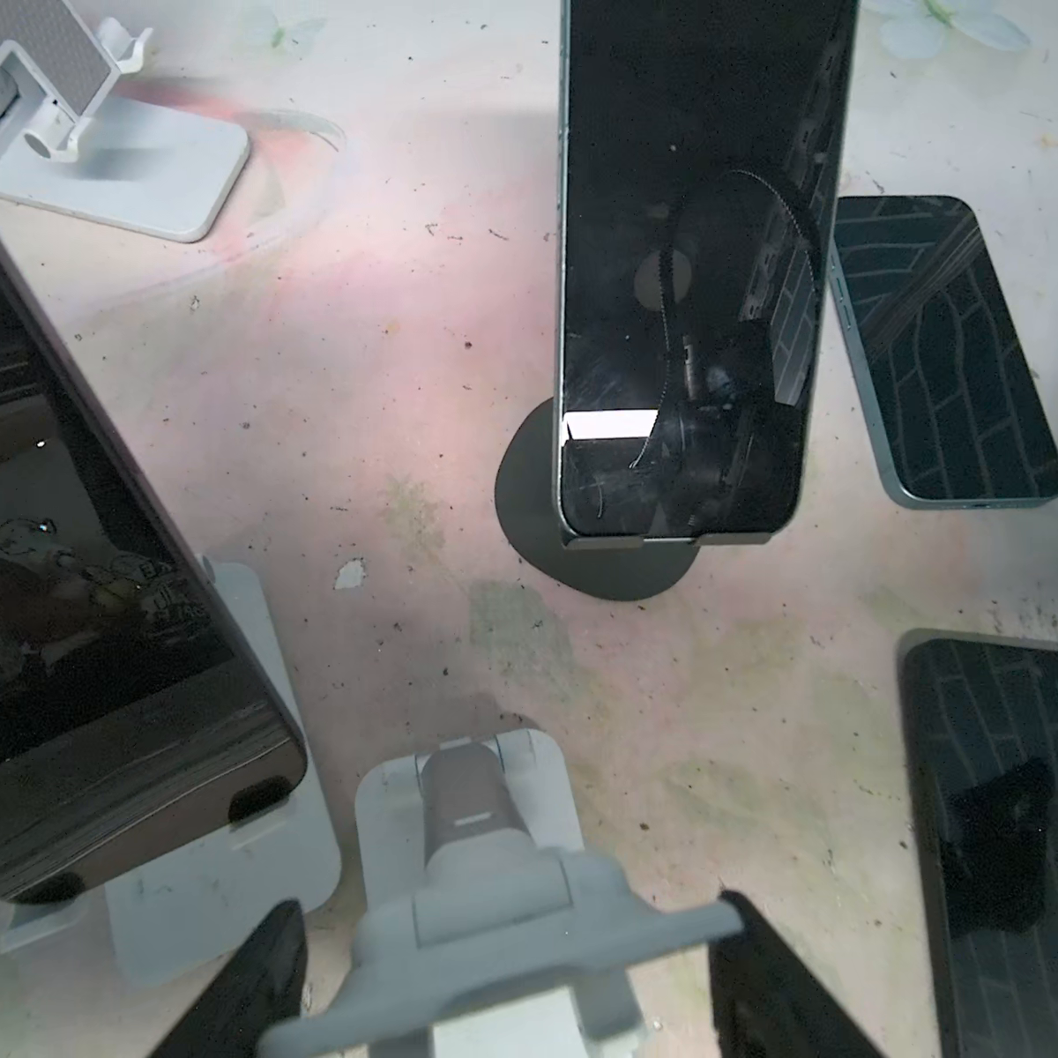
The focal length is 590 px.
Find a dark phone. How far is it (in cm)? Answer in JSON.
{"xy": [704, 93], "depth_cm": 13.9}
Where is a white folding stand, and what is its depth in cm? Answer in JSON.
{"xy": [140, 167], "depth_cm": 26.8}
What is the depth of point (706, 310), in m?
0.151
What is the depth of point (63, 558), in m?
0.100
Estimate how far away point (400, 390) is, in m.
0.244
